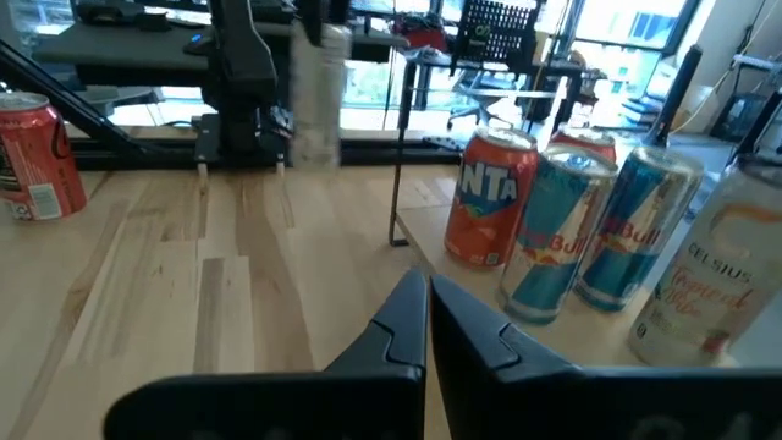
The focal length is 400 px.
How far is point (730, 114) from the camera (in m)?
4.625
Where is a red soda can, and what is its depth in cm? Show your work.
Position in the image: (588, 138)
Opposite edges: (558, 131), (615, 149)
Span in the image = √((615 − 558)² + (149 − 131)²) = 60 px
Actual span ≈ 5.3 cm
Distance from the camera = focal length × actual span / span in the image = 400 × 5.3 / 60 = 35.3 cm
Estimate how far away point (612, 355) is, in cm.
30.6
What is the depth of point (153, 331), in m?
0.318
